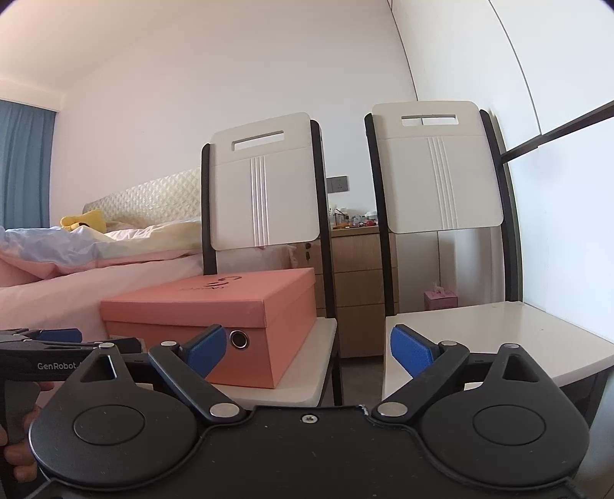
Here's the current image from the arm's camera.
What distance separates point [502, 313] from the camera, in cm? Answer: ~49.3cm
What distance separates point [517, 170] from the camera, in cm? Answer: ~53.7cm
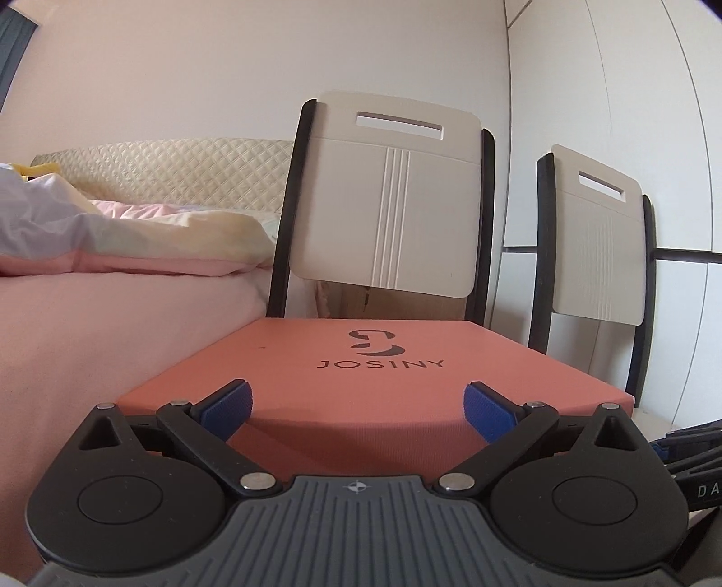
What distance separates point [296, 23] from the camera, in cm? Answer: ~118.8cm
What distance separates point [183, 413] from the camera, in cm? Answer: ~8.8cm
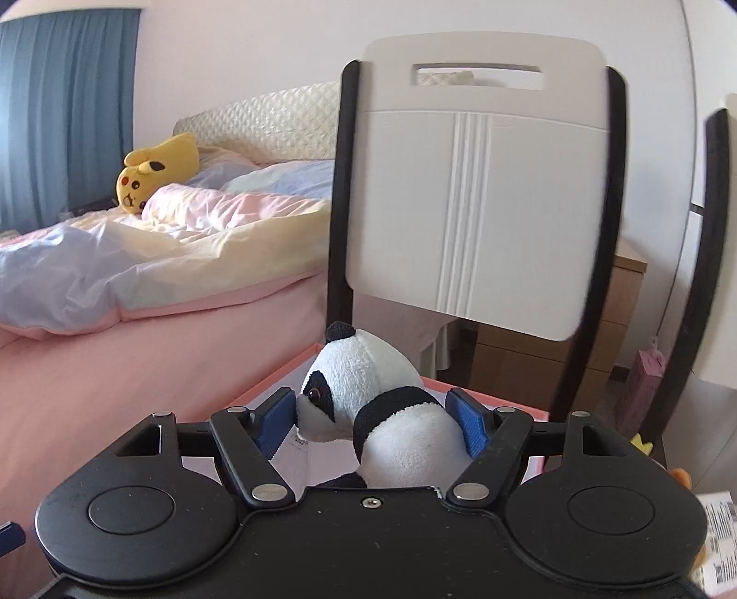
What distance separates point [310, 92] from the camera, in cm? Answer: ~115.0cm
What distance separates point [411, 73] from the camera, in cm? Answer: ~31.8cm
